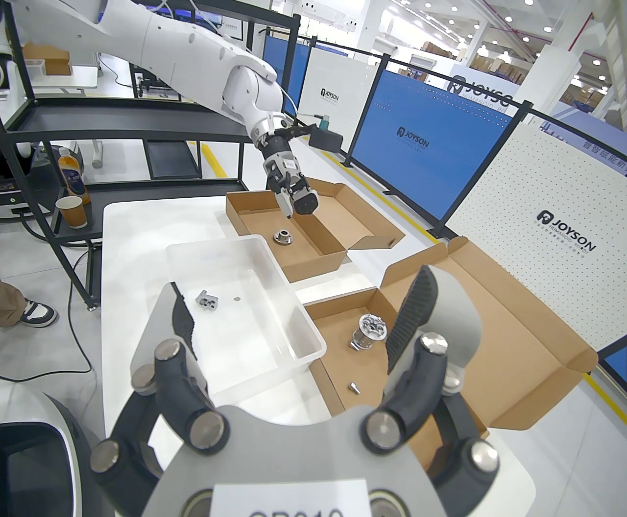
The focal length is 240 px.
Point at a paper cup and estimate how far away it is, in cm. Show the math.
Position in the image: (69, 210)
Opposite edges: (67, 196), (75, 228)
Size in the image = √((75 − 67)² + (228 − 196)²) = 33 px
True size ≈ 11.2 cm
Depth = focal length × true size / size in the image = 240 × 11.2 / 33 = 81.5 cm
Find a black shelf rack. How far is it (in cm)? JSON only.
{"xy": [123, 112], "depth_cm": 72.7}
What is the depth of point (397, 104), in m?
2.116
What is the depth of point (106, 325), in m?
0.383
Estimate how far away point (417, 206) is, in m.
2.145
